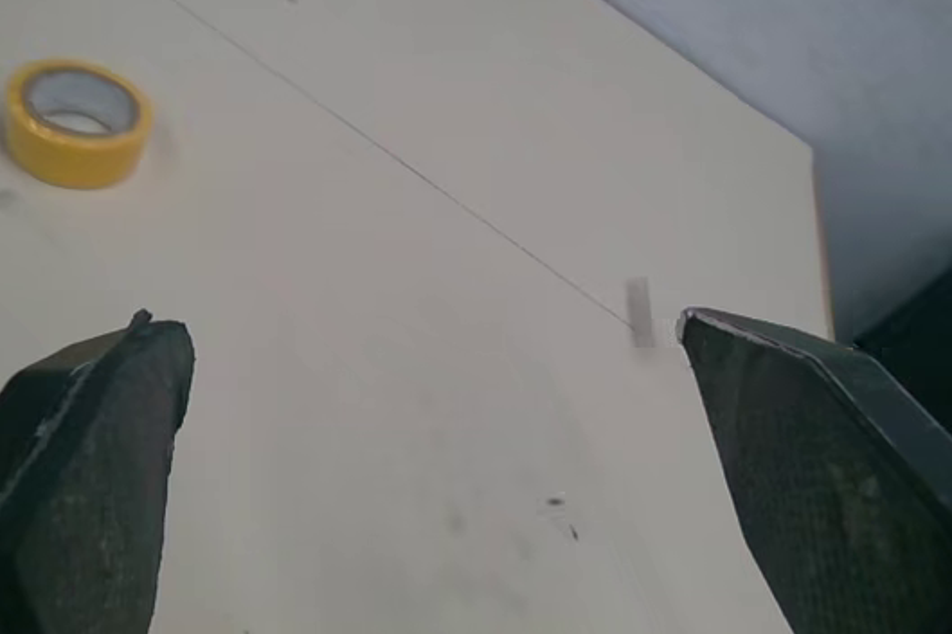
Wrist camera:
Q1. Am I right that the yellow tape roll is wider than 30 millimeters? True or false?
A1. True.

